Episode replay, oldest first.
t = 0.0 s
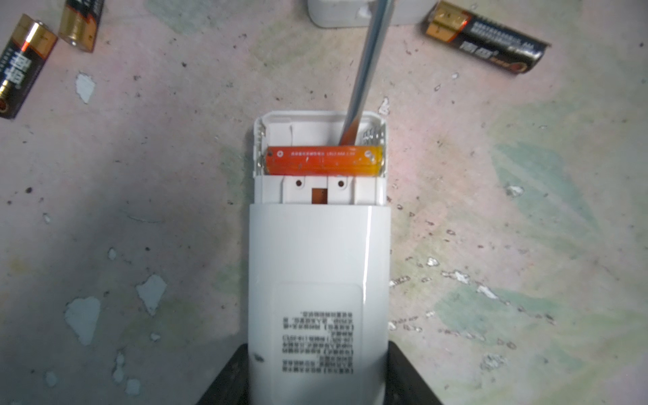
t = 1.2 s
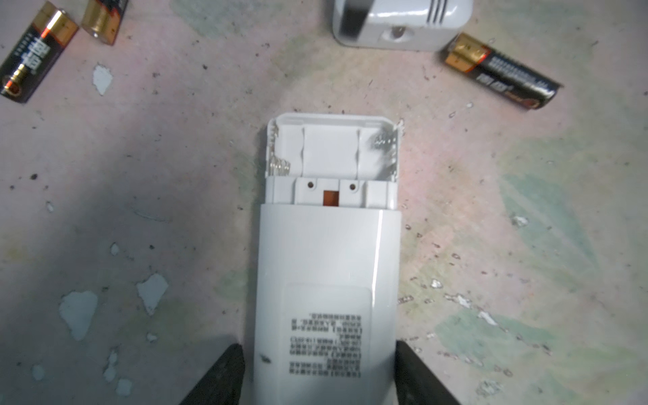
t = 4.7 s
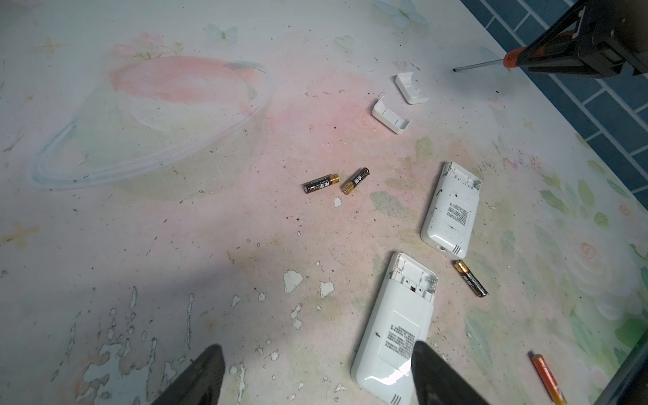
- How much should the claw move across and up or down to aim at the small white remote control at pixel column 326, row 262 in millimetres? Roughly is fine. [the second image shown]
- The in-plane displacement between the gripper axis and the small white remote control at pixel column 326, row 262 amounts to 5 millimeters right and 36 millimeters up.
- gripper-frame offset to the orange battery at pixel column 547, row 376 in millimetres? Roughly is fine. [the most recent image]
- The end effector reaches the orange battery at pixel column 547, row 376 with its fingertips after moving 248 millimeters right, 156 millimeters down and 81 millimeters forward.
